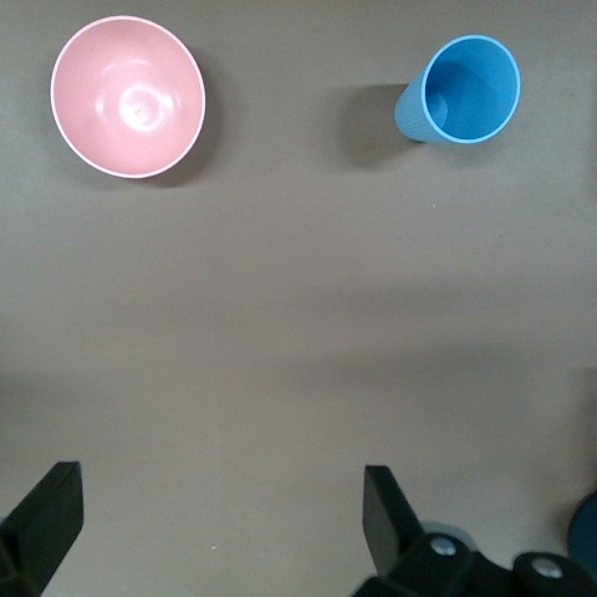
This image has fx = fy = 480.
> how far forward must the claw go to be level with the pink bowl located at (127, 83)
Use m.
0.325
> How far does the pink bowl sit to either side of the jaws (m)? Positive means right.
-0.113
> How far ahead along the tool axis is the blue cup located at (462, 100) from the TCP (m)?
0.328
> Estimate the sideways and vertical offset of the blue cup located at (462, 100) from the gripper's line of sight. Use m. Use signs: + is right and down.
(0.212, -0.219)
